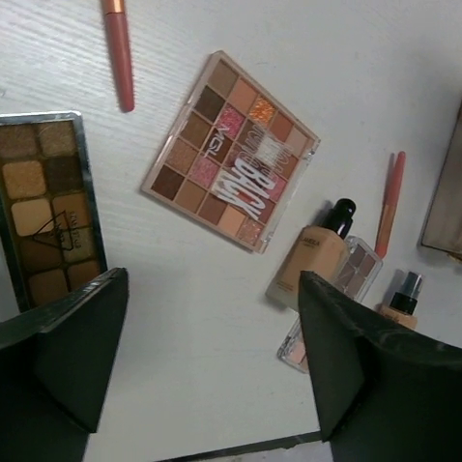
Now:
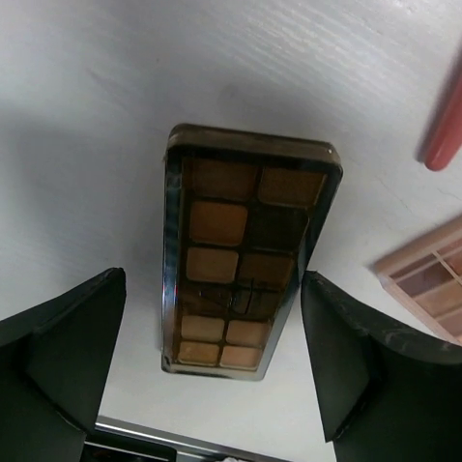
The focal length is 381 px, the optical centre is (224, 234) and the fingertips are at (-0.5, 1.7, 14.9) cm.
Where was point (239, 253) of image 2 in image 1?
[48, 200]
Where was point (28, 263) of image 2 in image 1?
out of view
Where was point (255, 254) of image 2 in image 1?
[60, 197]
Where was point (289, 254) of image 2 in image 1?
[81, 191]
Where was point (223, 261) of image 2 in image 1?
[39, 211]
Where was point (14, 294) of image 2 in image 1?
out of view
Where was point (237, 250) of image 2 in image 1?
[45, 198]
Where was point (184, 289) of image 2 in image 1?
[20, 243]
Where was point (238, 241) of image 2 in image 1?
[43, 190]
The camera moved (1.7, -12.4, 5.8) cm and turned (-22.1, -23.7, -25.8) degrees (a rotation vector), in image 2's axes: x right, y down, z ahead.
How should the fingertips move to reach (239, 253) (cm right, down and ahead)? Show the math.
Same point in image 1: (48, 200)
Lens distortion: small
Without the rotation = (48, 200) rotated by (22.1, 23.7, 25.8) degrees = (269, 6)
Shift in y = 6 − 253 = -247 px
Pixels from centre = 6 − 234 = -228 px
Depth = (focal length × move down − pixels from centre × move ahead) / shift = (381 × (-12.4) − (-228) × 5.8) / (-247) = (-4724.4 − (-1322.4)) / (-247) = -3402 / (-247) = 13.8 cm
Right of the camera = (x − centre x) × depth / focal length = (239 − 224) × 13.8 / 381 = 0.5 cm
Down from the camera = (y − centre y) × depth / focal length = (253 − 234) × 13.8 / 381 = 0.7 cm
Offset = (right, down, depth) − fingertips = (0.5, 0.7, 13.8) − (-0.5, 1.7, 14.9) = (1.0, -1.0, -1.1) cm
Between the fingers? maybe
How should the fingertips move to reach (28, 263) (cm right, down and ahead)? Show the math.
Same point in image 1: out of view, so can't triangulate
Depth ≈ 15.7 cm
Right of the camera = (x − centre x) × depth / focal length = (28 − 224) × 15.7 / 381 = -8.1 cm
Down from the camera = (y − centre y) × depth / focal length = (263 − 234) × 15.7 / 381 = 1.2 cm
Offset = (right, down, depth) − fingertips = (-8.1, 1.2, 15.7) − (-0.5, 1.7, 14.9) = (-7.6, -0.5, 0.8) cm
Between the fingers? no
